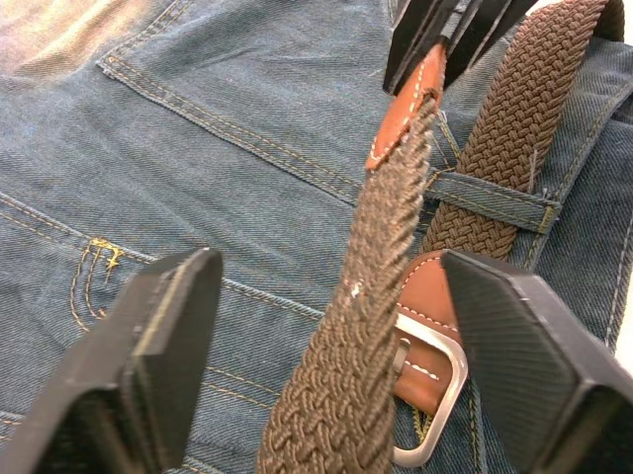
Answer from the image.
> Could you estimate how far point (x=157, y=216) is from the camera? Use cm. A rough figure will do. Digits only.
18
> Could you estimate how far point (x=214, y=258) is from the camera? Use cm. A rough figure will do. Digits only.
9
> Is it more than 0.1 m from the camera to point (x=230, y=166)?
Yes
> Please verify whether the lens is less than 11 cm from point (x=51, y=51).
No
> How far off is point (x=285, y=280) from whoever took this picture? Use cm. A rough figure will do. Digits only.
16
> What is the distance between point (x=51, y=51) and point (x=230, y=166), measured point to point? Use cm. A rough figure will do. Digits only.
15
